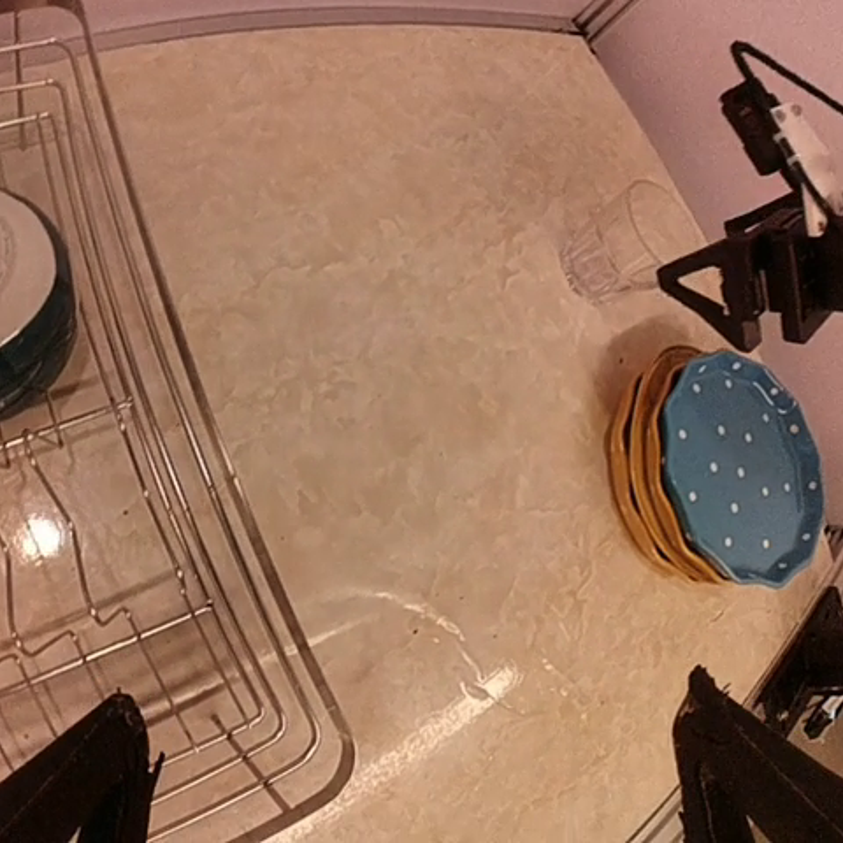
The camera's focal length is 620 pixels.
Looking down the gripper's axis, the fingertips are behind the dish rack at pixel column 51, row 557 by 0.157 meters.
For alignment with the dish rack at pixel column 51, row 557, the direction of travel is left.
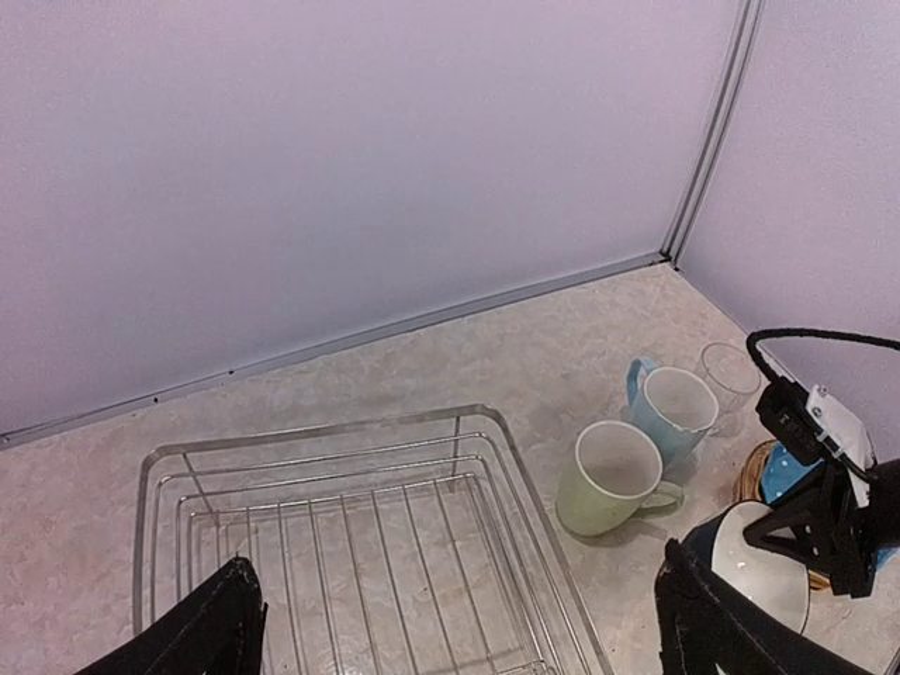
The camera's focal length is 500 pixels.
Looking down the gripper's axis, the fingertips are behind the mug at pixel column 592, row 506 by 0.232 meters.
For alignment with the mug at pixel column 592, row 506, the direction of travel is right.
